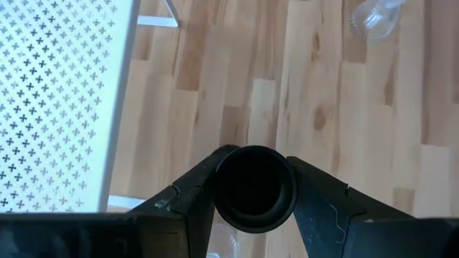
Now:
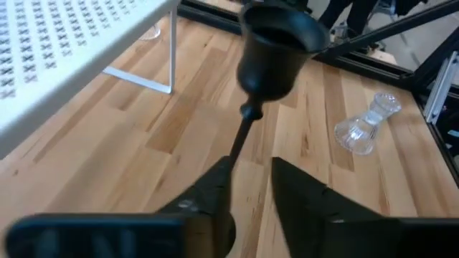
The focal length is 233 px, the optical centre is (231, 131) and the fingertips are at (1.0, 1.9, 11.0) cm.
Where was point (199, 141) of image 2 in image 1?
[217, 71]
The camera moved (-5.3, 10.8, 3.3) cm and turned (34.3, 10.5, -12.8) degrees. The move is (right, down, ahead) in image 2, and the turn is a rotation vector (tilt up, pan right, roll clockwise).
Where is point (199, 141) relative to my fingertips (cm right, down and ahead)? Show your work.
Match in image 1: (217, 71)
Lens distortion: small
With the camera's turn undone = (217, 71) rotated by (-34.3, -10.5, 12.8) degrees = (169, 208)
Disparity in y = 208 - 141 = 67 px
Pixels from centre = 208 - 131 = 77 px
Depth = (focal length · move down - pixels from centre · move ahead) / disparity = (233 · 10.8 - 77 · 3.3) / 67 = (2516.4 - 254.1) / 67 = 2262.3 / 67 = 33.8 cm
Right of the camera = (x - centre x) · depth / focal length = (199 - 231) · 33.8 / 233 = -4.6 cm
Down from the camera = (y - centre y) · depth / focal length = (141 - 131) · 33.8 / 233 = 1.5 cm
Offset = (right, down, depth) - fingertips = (-4.6, 1.5, 33.8) - (1.0, 1.9, 11.0) = (-5.6, -0.4, 22.8) cm
If I closed now, would that point be between the fingertips? no
